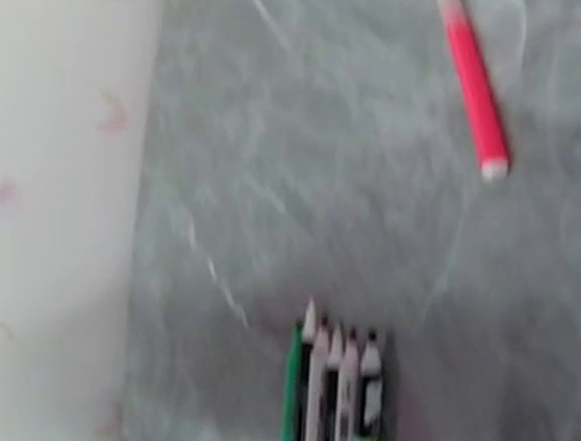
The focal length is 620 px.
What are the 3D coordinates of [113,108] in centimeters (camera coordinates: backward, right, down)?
(-82.0, -24.2, -15.2)

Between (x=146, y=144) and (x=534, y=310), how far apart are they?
58.7 cm

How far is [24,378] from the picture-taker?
73.1 cm

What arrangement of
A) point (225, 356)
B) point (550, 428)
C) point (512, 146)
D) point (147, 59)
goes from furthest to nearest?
point (147, 59) → point (225, 356) → point (512, 146) → point (550, 428)

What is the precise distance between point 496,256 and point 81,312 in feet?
1.989

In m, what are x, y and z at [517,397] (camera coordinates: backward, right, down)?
(-0.299, 0.117, 0.092)

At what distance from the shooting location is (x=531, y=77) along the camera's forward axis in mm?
316

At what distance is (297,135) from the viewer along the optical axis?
1.625ft

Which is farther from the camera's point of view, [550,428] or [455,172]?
[455,172]

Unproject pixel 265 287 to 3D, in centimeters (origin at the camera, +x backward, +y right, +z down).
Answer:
(-50.5, -2.0, 5.4)

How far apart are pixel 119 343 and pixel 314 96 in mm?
485

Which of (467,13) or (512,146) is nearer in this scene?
(512,146)

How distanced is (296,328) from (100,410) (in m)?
0.464

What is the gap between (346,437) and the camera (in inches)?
15.03

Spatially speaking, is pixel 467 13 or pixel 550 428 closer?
pixel 550 428

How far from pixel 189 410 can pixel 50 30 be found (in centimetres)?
52.9

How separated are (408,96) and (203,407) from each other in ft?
1.135

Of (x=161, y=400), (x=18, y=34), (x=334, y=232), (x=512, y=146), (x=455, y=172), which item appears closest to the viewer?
(x=512, y=146)

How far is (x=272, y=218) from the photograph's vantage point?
508 millimetres

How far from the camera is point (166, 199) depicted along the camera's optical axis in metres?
0.694

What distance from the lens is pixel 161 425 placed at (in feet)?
2.100

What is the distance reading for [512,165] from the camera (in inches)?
12.64

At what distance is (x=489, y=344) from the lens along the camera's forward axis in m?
0.319
